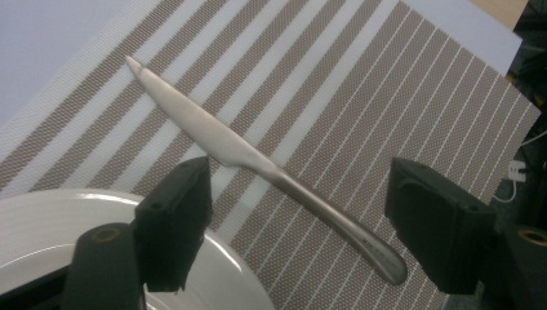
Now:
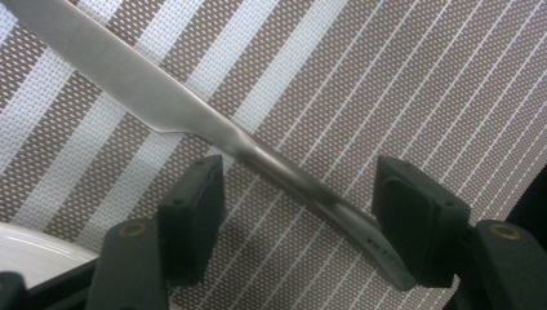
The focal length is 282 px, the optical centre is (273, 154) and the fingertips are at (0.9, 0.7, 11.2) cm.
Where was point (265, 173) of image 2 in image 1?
[291, 192]
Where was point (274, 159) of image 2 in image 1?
[296, 183]
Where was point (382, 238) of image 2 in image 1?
[374, 239]
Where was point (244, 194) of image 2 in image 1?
[276, 208]
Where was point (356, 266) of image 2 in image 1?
[358, 265]
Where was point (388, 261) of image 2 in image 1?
[381, 259]
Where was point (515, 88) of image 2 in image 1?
[468, 110]
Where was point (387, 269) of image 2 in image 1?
[382, 267]
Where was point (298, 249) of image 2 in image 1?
[311, 254]
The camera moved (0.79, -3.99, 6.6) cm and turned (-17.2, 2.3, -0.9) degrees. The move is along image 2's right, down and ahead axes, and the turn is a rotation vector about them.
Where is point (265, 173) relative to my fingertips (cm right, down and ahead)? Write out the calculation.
In image 1: (291, 192)
Lens distortion: small
Without the rotation = (291, 192) rotated by (17.2, -2.3, 0.9) degrees = (280, 107)
Shift in y = 107 - 173 = -66 px
Pixels from centre = 107 - 154 = -47 px
Depth = (focal length * move down - pixels from centre * move ahead) / shift = (282 * (-3.99) - (-47) * 6.6) / (-66) = (-1125.18 - (-310.2)) / (-66) = -814.98 / (-66) = 12.3 cm
Right of the camera = (x - centre x) * depth / focal length = (265 - 273) * 12.3 / 282 = -0.3 cm
Down from the camera = (y - centre y) * depth / focal length = (173 - 154) * 12.3 / 282 = 0.8 cm
From the fingertips = (right, down, depth) - fingertips = (-0.3, 0.8, 12.3) - (0.9, 0.7, 11.2) = (-1.2, 0.1, 1.1) cm
Between the fingers? maybe
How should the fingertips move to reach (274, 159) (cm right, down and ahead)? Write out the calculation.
In image 1: (296, 183)
Lens distortion: small
Without the rotation = (296, 183) rotated by (17.2, -2.3, 0.9) degrees = (285, 98)
Shift in y = 98 - 159 = -61 px
Pixels from centre = 98 - 154 = -56 px
Depth = (focal length * move down - pixels from centre * move ahead) / shift = (282 * (-3.99) - (-56) * 6.6) / (-61) = (-1125.18 - (-369.6)) / (-61) = -755.58 / (-61) = 12.4 cm
Right of the camera = (x - centre x) * depth / focal length = (274 - 273) * 12.4 / 282 = 0.0 cm
Down from the camera = (y - centre y) * depth / focal length = (159 - 154) * 12.4 / 282 = 0.2 cm
From the fingertips = (right, down, depth) - fingertips = (0.0, 0.2, 12.4) - (0.9, 0.7, 11.2) = (-0.9, -0.5, 1.2) cm
Between the fingers? maybe
